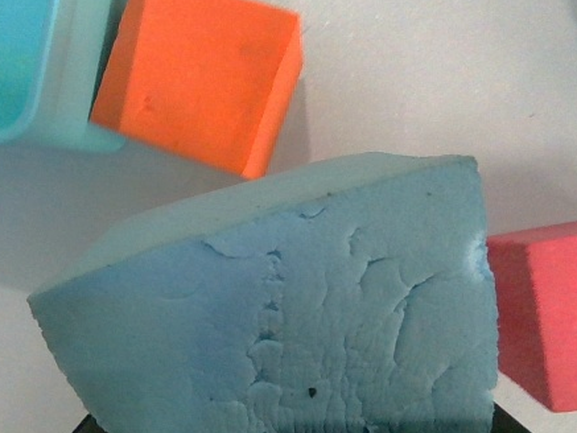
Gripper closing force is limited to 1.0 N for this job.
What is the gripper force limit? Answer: The gripper force limit is 1.0 N.
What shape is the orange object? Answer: The orange object is shaped like a cube.
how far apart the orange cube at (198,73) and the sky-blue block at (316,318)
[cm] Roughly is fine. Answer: Roughly 14 cm
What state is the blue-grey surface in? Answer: Cracked and creased
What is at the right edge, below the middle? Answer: It is a red block, partly cut off by the edge of the picture.
